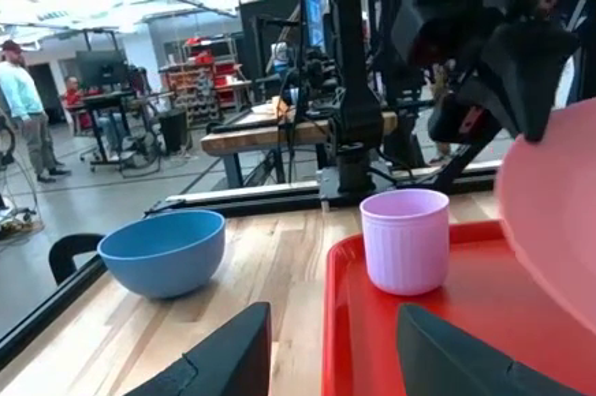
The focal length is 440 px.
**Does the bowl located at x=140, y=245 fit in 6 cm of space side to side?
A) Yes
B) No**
B

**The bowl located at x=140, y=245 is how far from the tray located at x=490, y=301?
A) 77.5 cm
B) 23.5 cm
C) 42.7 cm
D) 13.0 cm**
C

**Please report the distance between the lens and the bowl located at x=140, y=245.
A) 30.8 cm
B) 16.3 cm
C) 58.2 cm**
C

